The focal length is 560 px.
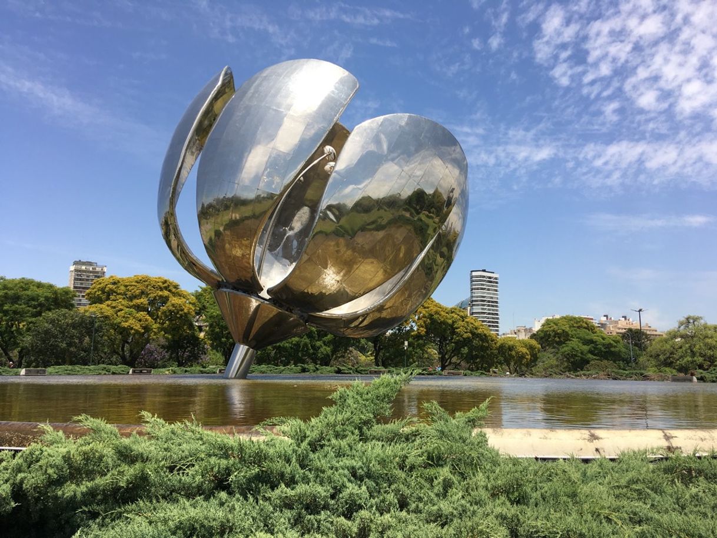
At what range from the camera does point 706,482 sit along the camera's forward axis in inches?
141

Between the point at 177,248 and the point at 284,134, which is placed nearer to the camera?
the point at 284,134

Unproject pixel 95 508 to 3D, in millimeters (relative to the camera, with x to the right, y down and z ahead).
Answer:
(-1549, 1407, 3264)

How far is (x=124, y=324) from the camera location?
120ft

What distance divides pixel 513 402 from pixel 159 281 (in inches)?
1368

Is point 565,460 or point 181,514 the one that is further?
point 565,460

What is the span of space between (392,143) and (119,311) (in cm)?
3345

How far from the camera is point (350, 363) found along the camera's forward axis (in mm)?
43844

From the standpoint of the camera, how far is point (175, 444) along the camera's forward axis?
372 centimetres

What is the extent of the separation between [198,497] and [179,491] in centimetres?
19

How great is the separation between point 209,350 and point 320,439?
145 ft

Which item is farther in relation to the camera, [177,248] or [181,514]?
[177,248]

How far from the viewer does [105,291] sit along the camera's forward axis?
40031 mm

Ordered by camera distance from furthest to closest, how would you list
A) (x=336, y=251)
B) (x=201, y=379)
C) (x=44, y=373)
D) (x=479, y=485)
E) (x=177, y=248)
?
(x=44, y=373)
(x=201, y=379)
(x=177, y=248)
(x=336, y=251)
(x=479, y=485)

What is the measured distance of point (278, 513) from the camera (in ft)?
10.1

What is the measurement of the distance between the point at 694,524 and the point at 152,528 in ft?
9.13

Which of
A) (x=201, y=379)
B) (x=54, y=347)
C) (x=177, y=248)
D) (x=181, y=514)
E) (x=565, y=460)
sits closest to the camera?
(x=181, y=514)

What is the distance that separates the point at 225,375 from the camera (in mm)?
15219

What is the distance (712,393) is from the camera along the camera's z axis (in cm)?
1468

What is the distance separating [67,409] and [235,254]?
446 centimetres

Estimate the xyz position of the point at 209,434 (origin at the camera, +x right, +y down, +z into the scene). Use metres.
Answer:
(-0.93, 1.03, 3.46)

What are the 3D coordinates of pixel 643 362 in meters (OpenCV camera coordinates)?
(25.50, 8.40, 49.62)

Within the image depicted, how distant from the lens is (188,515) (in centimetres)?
285
